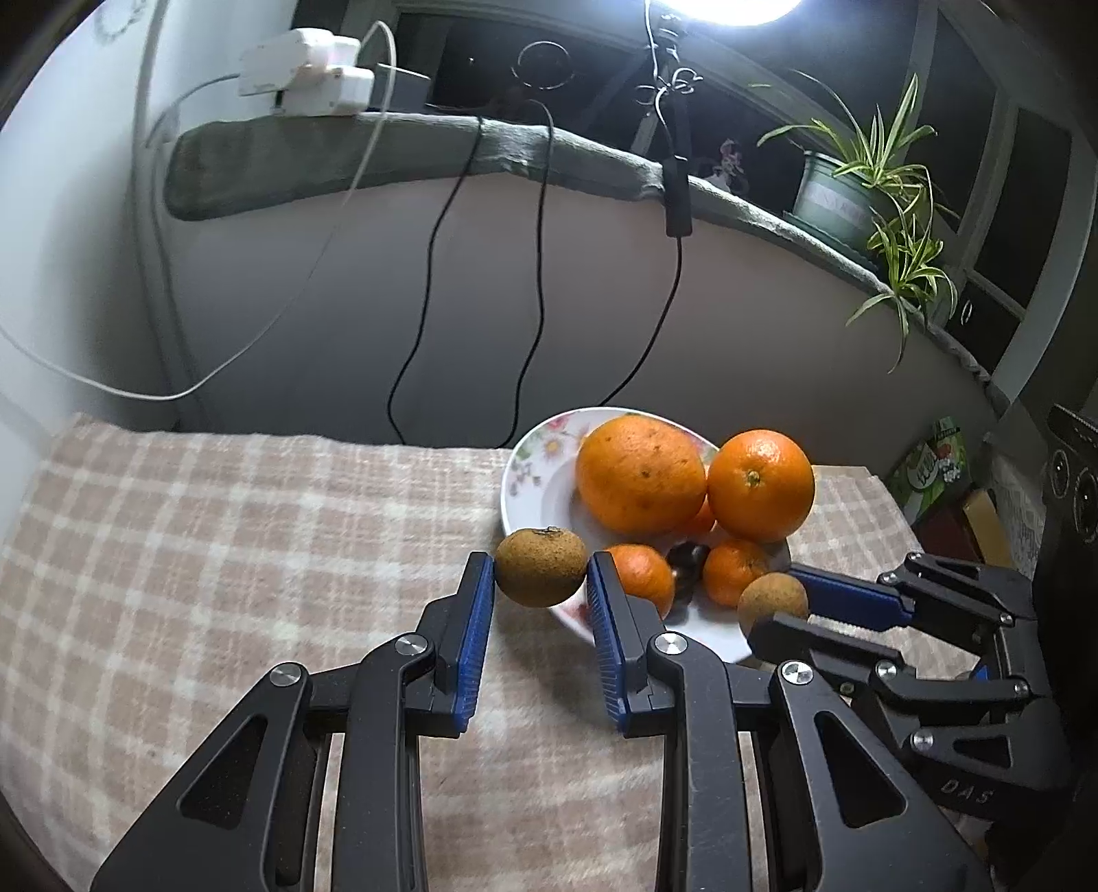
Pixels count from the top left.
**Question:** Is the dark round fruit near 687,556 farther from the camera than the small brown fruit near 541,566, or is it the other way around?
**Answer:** dark round fruit

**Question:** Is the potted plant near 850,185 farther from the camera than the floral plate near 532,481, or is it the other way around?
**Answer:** potted plant

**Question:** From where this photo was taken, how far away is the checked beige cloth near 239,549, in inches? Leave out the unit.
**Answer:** 6.9

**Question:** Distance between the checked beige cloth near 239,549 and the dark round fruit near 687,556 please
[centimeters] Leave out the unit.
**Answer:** 24.1

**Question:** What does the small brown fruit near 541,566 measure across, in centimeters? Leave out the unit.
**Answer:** 2.5

